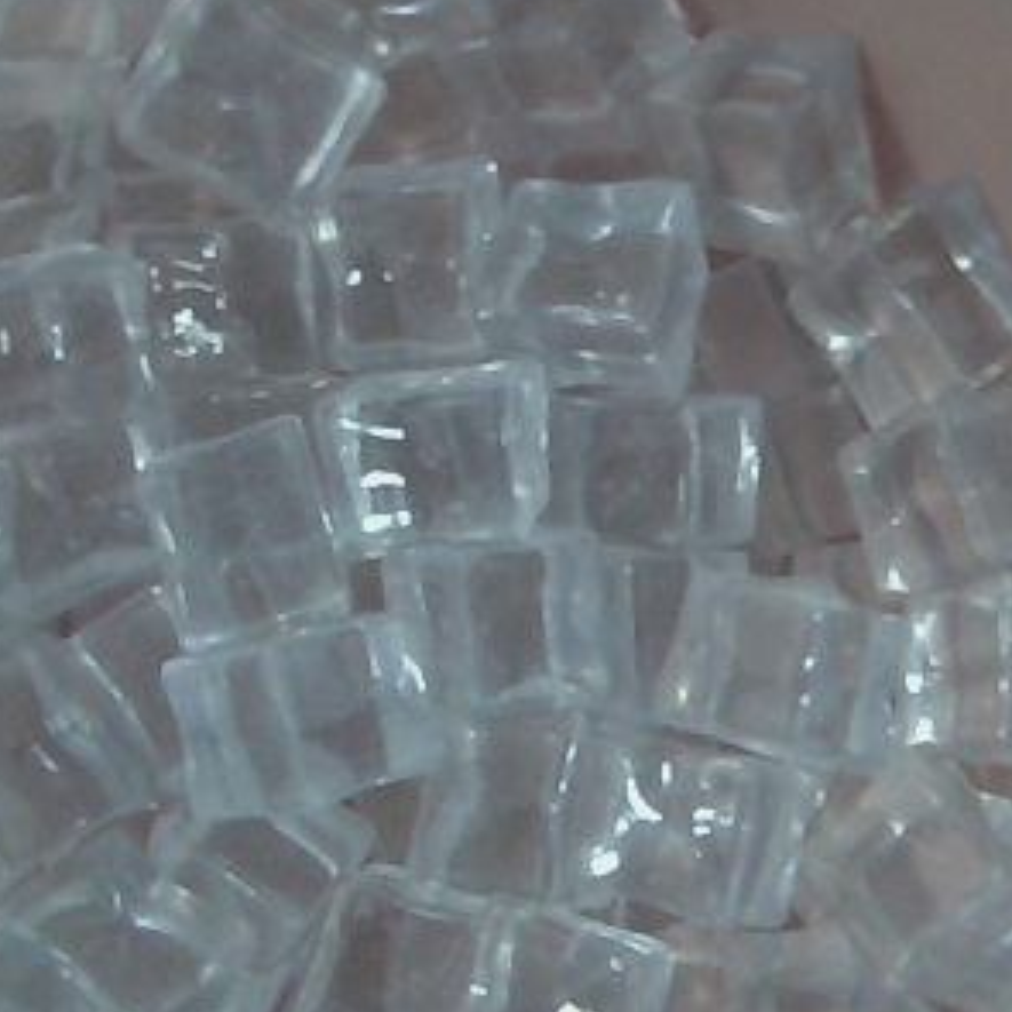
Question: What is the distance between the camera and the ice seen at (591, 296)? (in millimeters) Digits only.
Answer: 215

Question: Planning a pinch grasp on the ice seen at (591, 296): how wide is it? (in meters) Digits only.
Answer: 0.03

